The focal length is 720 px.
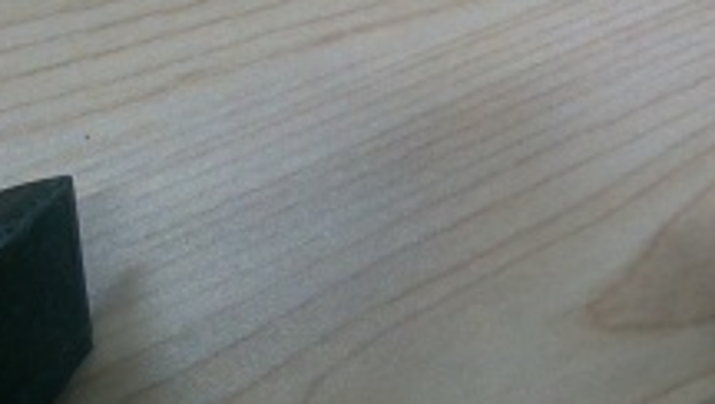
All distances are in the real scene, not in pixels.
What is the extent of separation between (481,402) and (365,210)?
3.3 centimetres

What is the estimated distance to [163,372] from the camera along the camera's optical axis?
10.2cm

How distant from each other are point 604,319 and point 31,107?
3.80 inches

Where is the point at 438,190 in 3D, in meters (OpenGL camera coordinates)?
(0.013, 0.002, -0.113)

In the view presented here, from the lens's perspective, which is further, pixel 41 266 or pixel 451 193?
pixel 451 193

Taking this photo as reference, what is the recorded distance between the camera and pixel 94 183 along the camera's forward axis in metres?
0.11

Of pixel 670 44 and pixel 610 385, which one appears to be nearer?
pixel 610 385

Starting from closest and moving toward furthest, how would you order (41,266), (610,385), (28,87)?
1. (41,266)
2. (610,385)
3. (28,87)

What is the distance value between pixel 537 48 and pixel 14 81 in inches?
3.52

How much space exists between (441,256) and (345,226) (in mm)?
15

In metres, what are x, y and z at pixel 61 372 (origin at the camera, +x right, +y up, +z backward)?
(-0.034, -0.020, -0.083)

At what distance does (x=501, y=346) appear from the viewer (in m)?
0.10

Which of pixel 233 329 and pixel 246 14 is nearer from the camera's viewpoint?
pixel 233 329

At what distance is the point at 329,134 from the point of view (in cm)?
11.7

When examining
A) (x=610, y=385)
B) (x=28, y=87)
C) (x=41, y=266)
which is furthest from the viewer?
(x=28, y=87)

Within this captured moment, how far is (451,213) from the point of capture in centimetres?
11.1

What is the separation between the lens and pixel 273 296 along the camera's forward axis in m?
0.11

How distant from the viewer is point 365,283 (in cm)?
10.7

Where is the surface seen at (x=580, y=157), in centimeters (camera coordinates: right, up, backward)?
(3.6, 0.7, -11.4)

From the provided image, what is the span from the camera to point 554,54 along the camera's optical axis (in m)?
0.12

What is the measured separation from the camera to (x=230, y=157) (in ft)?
0.38

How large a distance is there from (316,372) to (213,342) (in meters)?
0.01

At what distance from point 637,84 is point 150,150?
0.267 feet
